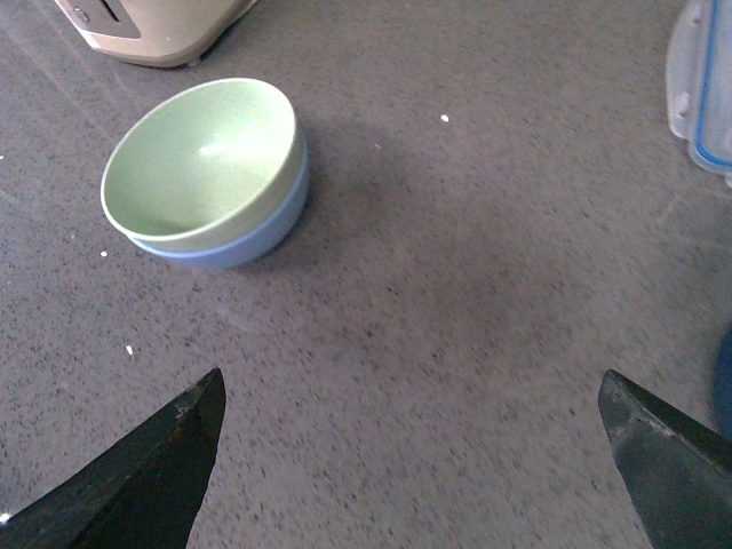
Prompt: Give the horizontal offset in the image from the fingertips to the blue bowl located at <255, 243>. Report lengths in cm. Use signs: + is right.
Response: -7.6

Prompt: left or right of the gripper, the green bowl located at <201, 170>?
Response: left

Prompt: I need the approach-axis distance from the fingertips to the green bowl located at <201, 170>. Report lengths in cm.
Response: 26.4

Prompt: If I'm looking through this camera, how far away is the blue bowl located at <255, 243>, in cm?
Response: 27.9

